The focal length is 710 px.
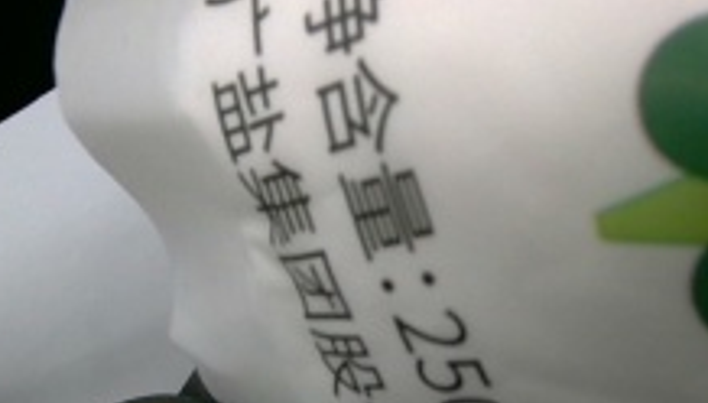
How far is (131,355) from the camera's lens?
0.734 ft

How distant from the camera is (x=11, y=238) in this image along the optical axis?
0.996 ft

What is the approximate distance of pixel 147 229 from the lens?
10.60 inches

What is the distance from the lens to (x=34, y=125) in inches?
14.69

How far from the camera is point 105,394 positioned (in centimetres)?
21.6

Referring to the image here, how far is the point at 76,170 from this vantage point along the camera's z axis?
321mm

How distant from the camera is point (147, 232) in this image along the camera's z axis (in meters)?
0.267
